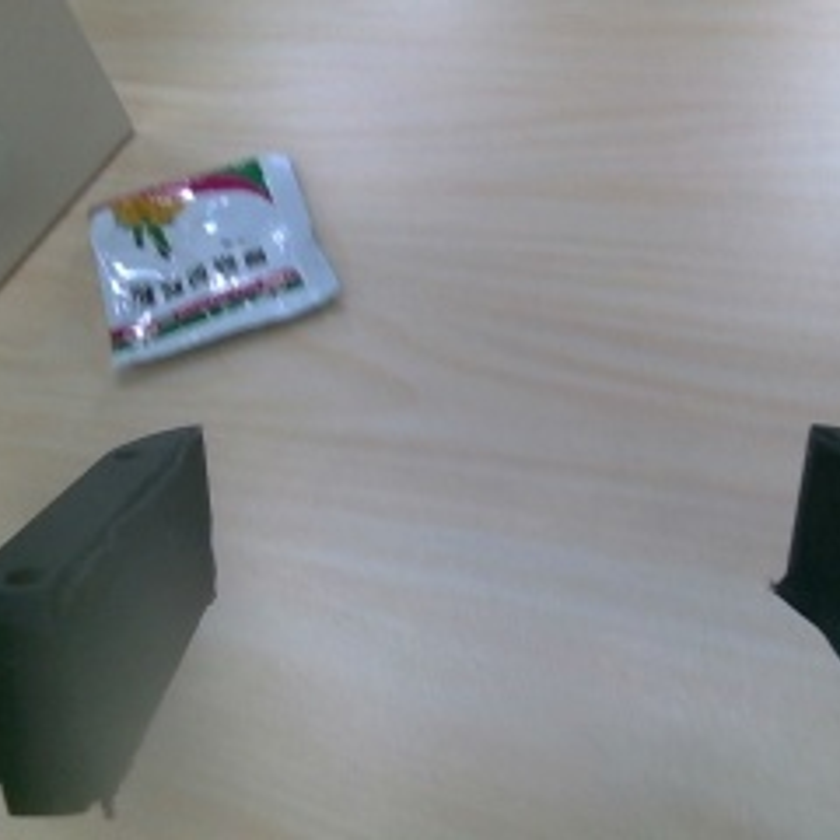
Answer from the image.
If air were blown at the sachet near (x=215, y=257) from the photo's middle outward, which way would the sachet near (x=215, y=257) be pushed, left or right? left
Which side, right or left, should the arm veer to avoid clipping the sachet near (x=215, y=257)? right
